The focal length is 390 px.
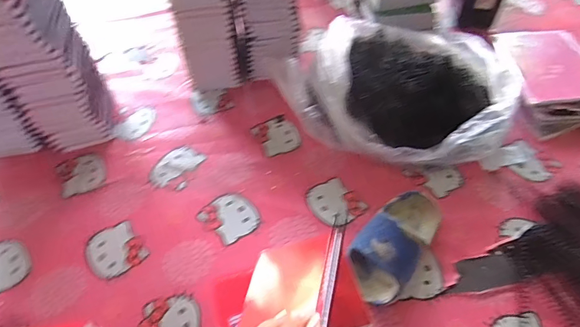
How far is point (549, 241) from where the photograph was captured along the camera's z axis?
1.691 feet

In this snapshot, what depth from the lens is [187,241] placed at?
0.556 m

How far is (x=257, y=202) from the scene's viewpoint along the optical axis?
584 millimetres

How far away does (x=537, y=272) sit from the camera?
1.649 ft

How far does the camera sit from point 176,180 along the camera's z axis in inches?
24.26

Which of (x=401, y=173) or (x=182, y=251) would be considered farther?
(x=401, y=173)

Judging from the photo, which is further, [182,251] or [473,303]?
[182,251]

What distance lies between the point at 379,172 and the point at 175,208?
0.317m

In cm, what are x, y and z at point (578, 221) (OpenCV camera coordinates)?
(39.4, 7.9, 53.2)

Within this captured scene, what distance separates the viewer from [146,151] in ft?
2.129

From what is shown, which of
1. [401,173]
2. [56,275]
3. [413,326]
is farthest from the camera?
[401,173]

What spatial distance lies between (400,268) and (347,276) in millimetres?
146

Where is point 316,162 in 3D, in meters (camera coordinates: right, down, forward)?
(0.043, -0.002, 0.630)

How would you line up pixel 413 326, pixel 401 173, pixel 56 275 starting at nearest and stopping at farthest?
pixel 413 326, pixel 56 275, pixel 401 173

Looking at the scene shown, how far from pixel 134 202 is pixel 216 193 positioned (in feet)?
0.412

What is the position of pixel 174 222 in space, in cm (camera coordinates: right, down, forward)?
(-17.0, 8.7, 57.3)

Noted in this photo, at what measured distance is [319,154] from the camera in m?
0.639

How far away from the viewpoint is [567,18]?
86.3cm

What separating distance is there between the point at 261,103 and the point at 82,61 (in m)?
0.298

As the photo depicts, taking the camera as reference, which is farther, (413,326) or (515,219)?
(515,219)

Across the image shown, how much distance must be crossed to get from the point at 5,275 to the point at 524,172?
2.524 feet

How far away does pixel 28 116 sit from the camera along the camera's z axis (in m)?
0.594

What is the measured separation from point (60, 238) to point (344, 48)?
0.527m
